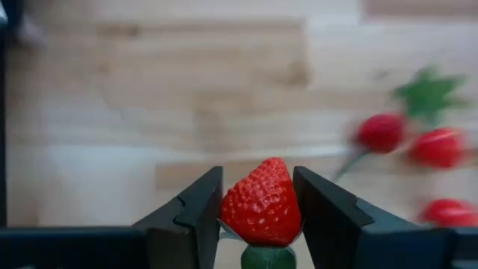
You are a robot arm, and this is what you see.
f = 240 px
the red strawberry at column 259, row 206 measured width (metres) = 0.027
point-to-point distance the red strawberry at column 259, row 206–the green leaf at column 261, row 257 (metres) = 0.018
